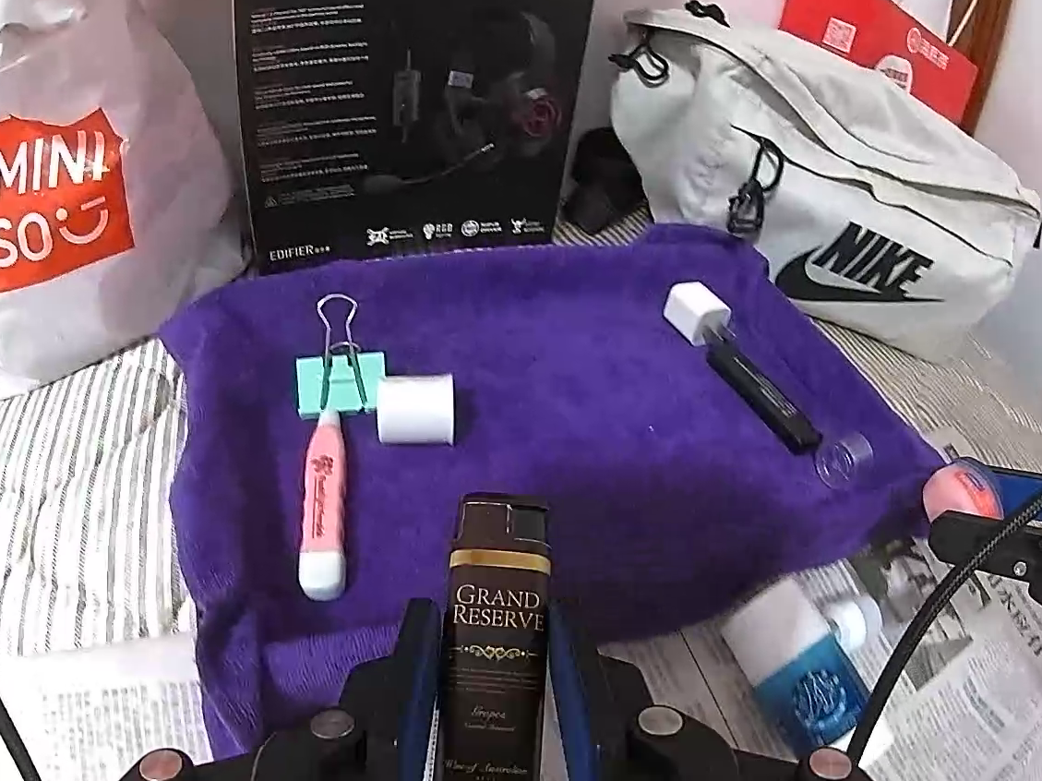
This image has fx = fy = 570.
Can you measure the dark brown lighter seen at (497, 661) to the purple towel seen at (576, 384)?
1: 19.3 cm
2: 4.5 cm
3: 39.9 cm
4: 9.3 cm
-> 1
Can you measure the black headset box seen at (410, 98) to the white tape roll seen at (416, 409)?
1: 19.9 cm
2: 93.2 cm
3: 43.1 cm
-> 1
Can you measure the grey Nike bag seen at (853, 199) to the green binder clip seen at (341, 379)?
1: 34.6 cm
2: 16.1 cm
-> 1
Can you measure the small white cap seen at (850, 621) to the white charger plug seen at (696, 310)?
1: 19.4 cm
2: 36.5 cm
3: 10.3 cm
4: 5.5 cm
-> 1
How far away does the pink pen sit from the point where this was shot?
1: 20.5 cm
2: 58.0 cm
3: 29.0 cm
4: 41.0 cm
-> 1
